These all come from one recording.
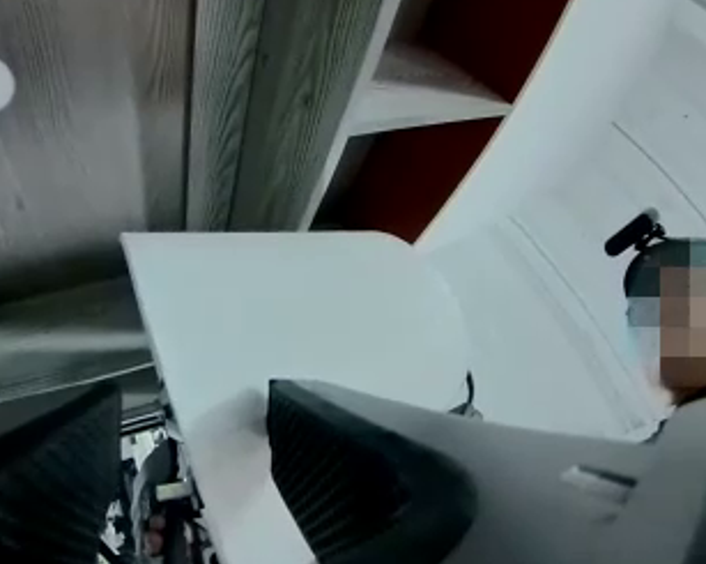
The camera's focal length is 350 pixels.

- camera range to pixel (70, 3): 12.4 cm
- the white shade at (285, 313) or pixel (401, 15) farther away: pixel (401, 15)
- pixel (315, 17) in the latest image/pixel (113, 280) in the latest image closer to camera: pixel (315, 17) in the latest image
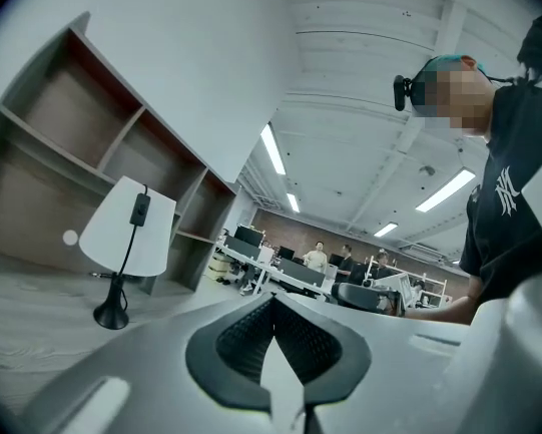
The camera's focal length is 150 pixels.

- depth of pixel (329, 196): 375.0 cm
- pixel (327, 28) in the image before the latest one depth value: 17.5 cm
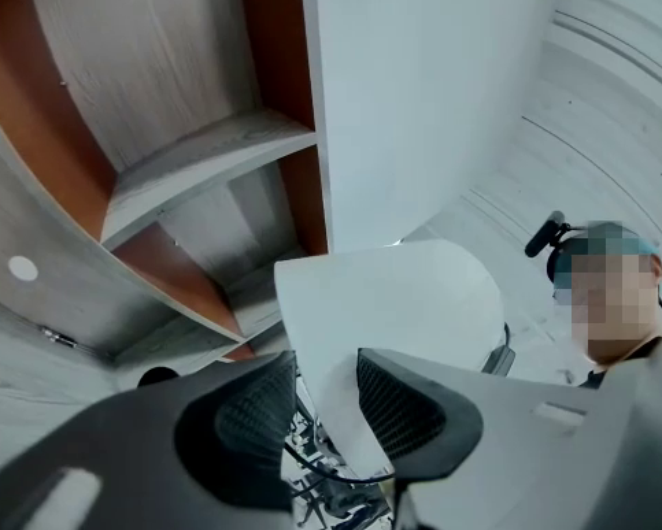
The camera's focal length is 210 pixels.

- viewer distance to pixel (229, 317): 36.3 cm
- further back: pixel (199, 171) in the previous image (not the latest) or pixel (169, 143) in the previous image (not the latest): pixel (199, 171) in the previous image (not the latest)
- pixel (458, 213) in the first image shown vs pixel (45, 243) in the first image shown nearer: pixel (45, 243) in the first image shown
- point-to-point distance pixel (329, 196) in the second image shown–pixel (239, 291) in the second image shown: 311.9 cm
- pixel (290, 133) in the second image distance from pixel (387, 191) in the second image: 218.4 cm
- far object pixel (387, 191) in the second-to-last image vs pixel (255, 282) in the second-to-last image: pixel (255, 282) in the second-to-last image
